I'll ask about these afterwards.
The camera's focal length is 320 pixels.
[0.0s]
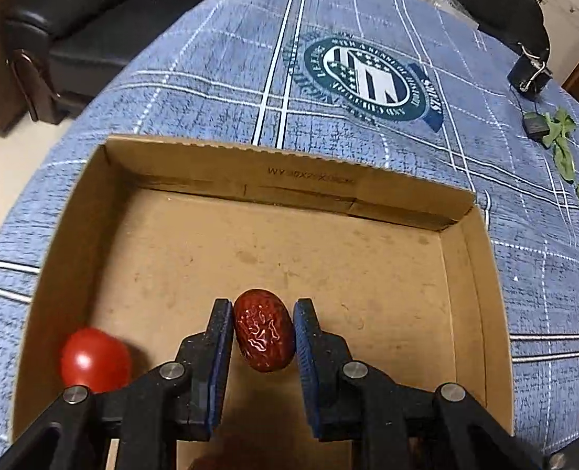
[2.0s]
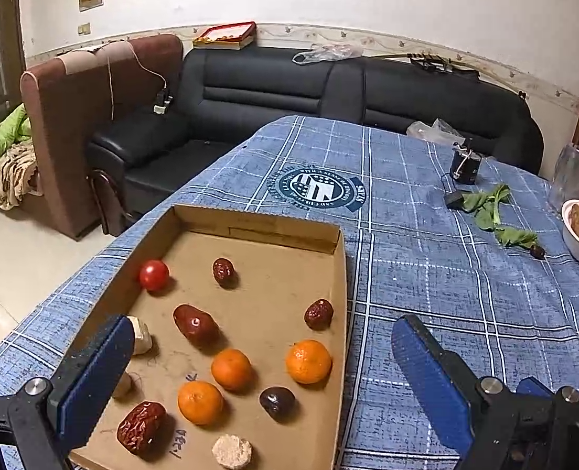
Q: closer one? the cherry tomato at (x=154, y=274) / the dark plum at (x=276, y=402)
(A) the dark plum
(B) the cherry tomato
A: (A) the dark plum
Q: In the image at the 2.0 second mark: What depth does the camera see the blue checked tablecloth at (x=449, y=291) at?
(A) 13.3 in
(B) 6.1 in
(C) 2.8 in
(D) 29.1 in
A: (A) 13.3 in
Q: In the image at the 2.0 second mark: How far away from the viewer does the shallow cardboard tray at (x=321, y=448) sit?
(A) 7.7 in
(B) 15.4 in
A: (A) 7.7 in
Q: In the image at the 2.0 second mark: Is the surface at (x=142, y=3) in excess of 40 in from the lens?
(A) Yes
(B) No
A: (A) Yes
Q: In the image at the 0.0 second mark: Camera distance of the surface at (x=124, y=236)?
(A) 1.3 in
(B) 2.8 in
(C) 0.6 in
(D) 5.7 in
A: (D) 5.7 in
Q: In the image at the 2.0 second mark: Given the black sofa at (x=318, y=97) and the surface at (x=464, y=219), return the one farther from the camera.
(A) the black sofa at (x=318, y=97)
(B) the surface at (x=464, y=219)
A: (A) the black sofa at (x=318, y=97)
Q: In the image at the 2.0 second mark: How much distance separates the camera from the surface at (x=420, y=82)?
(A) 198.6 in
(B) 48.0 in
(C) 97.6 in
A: (B) 48.0 in
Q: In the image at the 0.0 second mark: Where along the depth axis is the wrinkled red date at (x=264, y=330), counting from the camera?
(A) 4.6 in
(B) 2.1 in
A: (A) 4.6 in
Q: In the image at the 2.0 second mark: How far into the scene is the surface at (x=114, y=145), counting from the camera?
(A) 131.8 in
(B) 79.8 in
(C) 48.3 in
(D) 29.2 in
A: (C) 48.3 in
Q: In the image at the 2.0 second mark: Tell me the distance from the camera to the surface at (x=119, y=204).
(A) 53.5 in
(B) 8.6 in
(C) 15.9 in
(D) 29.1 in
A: (A) 53.5 in
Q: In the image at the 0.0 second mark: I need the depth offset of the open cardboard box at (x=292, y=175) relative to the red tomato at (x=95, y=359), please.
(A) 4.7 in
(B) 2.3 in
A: (B) 2.3 in
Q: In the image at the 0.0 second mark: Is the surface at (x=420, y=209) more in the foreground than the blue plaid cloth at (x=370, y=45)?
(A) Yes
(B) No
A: (A) Yes
